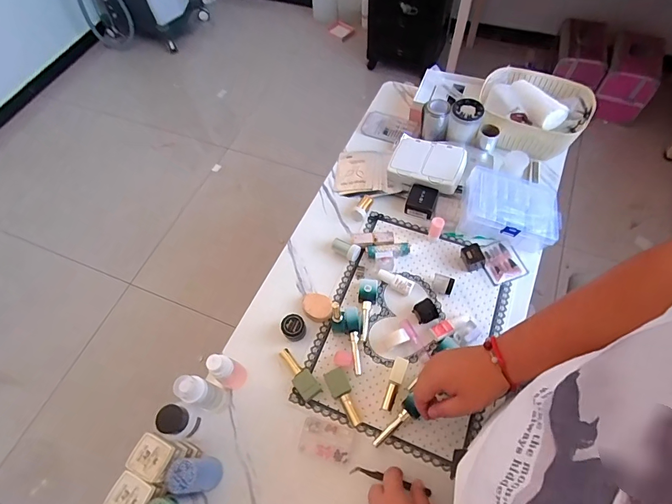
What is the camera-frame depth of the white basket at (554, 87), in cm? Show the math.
Edge pixels: (479, 100), (596, 100)
True size across the line of sight ≈ 24.6 cm
Size in pixels = 596 - 479 = 117 px
Focal length ≈ 380 px
Distance from the camera = focal length × true size / size in pixels = 380 × 24.6 / 117 = 79.9 cm
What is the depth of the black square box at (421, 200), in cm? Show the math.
Edge pixels: (425, 186), (417, 217)
True size across the line of sight ≈ 6.3 cm
Size in pixels = √((425 - 417)² + (217 - 186)²) = 32 px
Distance from the camera = focal length × true size / size in pixels = 380 × 6.3 / 32 = 74.8 cm
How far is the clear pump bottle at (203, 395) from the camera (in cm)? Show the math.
Edge pixels: (173, 384), (228, 400)
True size across the line of sight ≈ 8.2 cm
Size in pixels = √((228 - 173)² + (400 - 384)²) = 57 px
Distance from the camera = focal length × true size / size in pixels = 380 × 8.2 / 57 = 54.7 cm
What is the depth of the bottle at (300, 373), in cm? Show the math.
Edge pixels: (281, 351), (315, 396)
True size across the line of sight ≈ 9.1 cm
Size in pixels = √((315 - 281)² + (396 - 351)²) = 56 px
Distance from the camera = focal length × true size / size in pixels = 380 × 9.1 / 56 = 61.8 cm
